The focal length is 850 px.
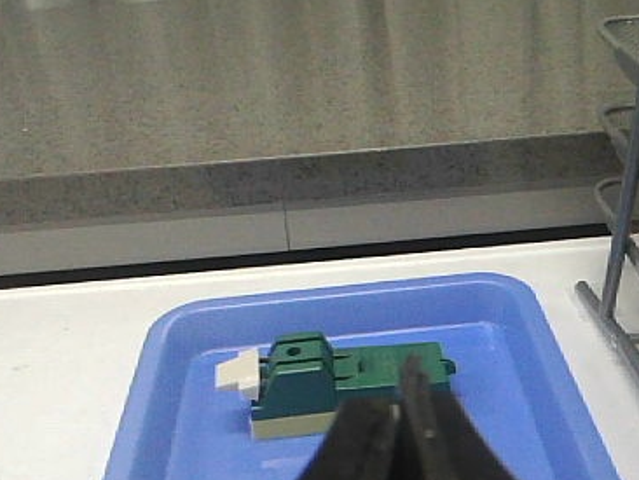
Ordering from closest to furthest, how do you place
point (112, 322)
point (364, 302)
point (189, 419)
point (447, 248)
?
point (189, 419)
point (364, 302)
point (112, 322)
point (447, 248)

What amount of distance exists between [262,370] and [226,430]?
44mm

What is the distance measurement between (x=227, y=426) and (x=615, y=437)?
9.14 inches

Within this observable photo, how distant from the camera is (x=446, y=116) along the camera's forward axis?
71.0 cm

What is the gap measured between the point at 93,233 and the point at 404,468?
623mm

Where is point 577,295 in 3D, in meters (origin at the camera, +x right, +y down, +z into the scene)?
(0.190, 0.041, 0.618)

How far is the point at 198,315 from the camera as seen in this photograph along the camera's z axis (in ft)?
1.957

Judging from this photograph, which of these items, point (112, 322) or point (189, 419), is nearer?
point (189, 419)

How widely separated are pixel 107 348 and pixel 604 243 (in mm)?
393

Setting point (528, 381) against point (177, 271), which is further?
point (177, 271)

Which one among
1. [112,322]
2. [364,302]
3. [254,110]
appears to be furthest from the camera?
[254,110]

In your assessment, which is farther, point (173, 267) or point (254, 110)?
point (254, 110)

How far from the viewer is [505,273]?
658 millimetres

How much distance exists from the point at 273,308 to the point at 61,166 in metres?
0.217

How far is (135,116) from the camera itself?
78.4cm

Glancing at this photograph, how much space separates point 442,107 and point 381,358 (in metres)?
0.288

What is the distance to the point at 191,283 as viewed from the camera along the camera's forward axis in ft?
2.289

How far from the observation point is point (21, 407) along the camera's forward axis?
578 millimetres

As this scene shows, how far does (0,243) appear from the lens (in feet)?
2.314

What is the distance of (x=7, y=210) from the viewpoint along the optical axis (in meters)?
0.689

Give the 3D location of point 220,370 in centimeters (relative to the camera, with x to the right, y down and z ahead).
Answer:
(-5.9, 7.8, 51.8)

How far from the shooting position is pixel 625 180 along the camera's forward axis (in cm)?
50.1

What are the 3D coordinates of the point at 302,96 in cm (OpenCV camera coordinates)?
(-1.5, -13.1, 79.3)
